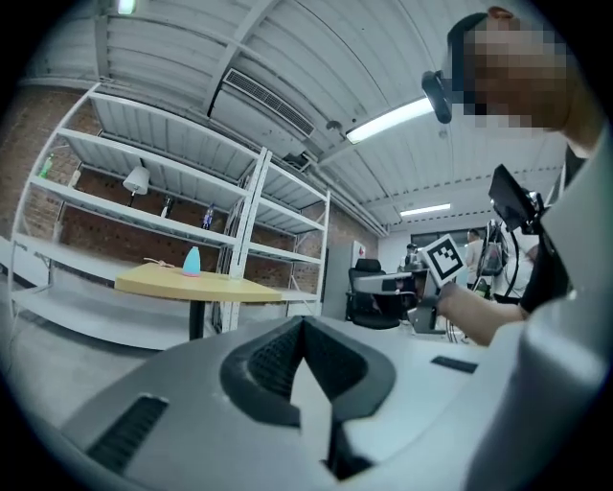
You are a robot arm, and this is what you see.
The depth of the container seen at (192, 261) is 58 cm.
The actual distance between pixel (355, 173) and the container seen at (192, 261) is close to 299 cm.
The estimated depth of pixel (320, 141) from the camera is 203 cm.
The camera sees pixel (355, 173) at a depth of 265 cm.
The camera is separated from pixel (266, 131) by 160 cm.
Measured point to point, pixel (297, 204) and pixel (281, 148) are 89 cm apart.
From the viewpoint of this photo, pixel (297, 204) is 216 cm away.
For pixel (263, 118) versus pixel (281, 148), the deeper object is pixel (281, 148).
